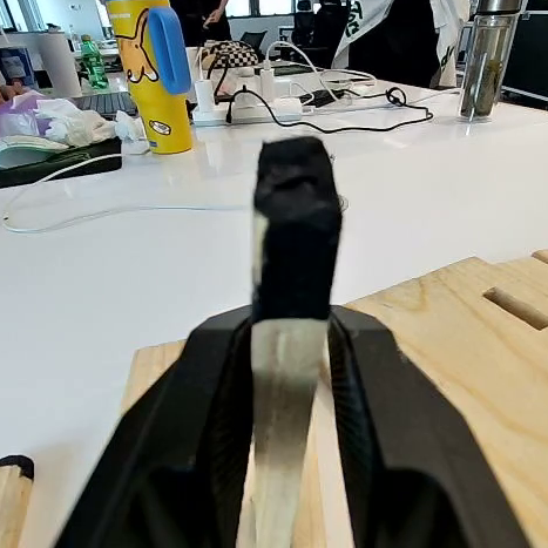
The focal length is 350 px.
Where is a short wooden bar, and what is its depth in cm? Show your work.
Pixel: (286, 385)
Endpoints: (251, 341), (327, 343)
Apparent size = sqrt((327 - 251)^2 + (343 - 341)^2) = 76 px
Real size: about 1.5 cm
Distance from the camera = focal length * real size / apparent size = 350 * 1.5 / 76 = 6.9 cm
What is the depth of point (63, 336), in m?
0.235
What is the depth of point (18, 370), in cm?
21.3
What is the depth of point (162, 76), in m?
0.506
